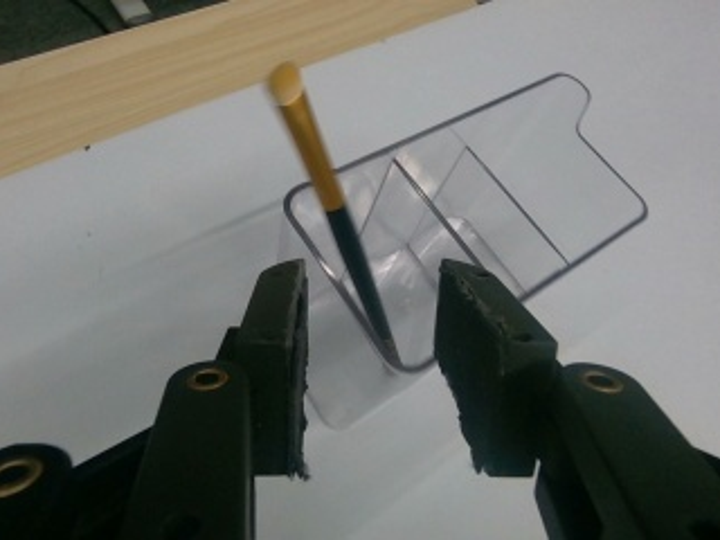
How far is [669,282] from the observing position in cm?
28.7

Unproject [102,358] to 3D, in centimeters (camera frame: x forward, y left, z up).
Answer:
(20.1, 11.0, -3.8)

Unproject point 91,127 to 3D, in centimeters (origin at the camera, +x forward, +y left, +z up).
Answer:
(27.3, 15.6, 8.3)

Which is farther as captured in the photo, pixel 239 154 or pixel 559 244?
pixel 559 244

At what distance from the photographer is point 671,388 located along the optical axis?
25.7cm

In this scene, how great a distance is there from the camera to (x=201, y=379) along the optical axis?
0.071 metres

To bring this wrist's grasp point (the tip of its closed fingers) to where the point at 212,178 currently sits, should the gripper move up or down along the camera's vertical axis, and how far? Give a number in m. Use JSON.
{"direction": "up", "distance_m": 0.055}

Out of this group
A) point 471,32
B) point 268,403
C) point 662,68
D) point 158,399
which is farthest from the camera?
point 662,68

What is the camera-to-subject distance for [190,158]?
0.253 m

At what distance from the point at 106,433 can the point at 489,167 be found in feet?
0.638

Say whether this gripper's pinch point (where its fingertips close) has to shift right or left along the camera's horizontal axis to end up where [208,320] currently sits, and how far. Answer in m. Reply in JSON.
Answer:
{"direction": "left", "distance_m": 0.072}

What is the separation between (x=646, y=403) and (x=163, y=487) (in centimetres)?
6.2

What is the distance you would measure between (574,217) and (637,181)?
0.202ft

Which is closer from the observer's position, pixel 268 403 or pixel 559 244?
pixel 268 403

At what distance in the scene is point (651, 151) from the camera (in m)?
0.333

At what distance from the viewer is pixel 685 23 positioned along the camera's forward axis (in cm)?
41.0

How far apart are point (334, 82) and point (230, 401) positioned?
0.888 feet

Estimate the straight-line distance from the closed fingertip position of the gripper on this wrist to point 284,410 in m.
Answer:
0.042

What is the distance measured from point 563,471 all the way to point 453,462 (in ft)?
0.519

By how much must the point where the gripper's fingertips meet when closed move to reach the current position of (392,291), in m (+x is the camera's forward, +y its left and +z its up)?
(0.131, -0.013, -0.003)

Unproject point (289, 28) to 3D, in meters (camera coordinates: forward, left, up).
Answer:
(0.343, 0.051, 0.172)

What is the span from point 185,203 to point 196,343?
7.3cm

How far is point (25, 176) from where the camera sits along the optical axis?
22.8 cm

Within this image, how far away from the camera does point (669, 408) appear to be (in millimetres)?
252

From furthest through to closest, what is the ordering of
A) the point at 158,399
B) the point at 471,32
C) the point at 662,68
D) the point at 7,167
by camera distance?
1. the point at 662,68
2. the point at 471,32
3. the point at 7,167
4. the point at 158,399

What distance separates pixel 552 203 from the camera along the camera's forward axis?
0.965 ft

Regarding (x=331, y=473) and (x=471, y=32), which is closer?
(x=331, y=473)
